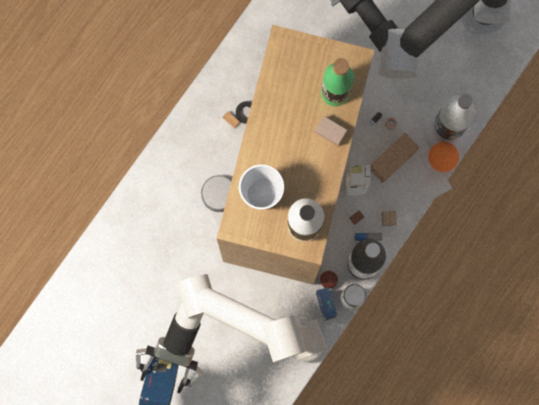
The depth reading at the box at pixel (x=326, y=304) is 10.7 feet.
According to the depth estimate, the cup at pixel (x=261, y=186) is 9.6 feet from the camera.
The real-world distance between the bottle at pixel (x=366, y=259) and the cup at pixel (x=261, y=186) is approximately 1.2 feet.
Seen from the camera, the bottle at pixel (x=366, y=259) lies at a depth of 10.3 feet.
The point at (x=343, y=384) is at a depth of 13.0 feet.
